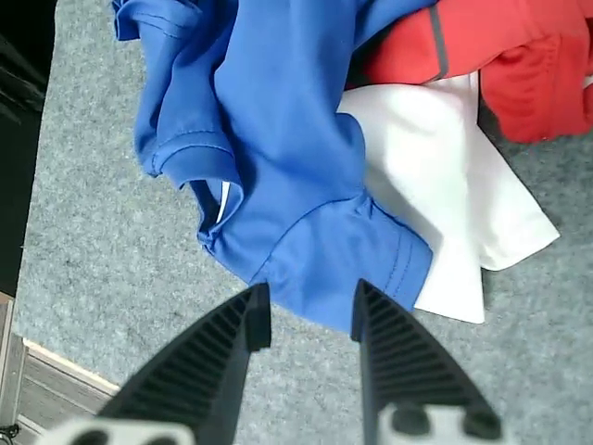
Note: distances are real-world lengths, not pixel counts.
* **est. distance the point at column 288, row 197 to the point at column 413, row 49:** 9.8 cm.
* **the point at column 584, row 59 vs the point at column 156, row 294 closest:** The point at column 584, row 59.
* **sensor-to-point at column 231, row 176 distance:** 22.4 cm.
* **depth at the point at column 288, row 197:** 23.8 cm.
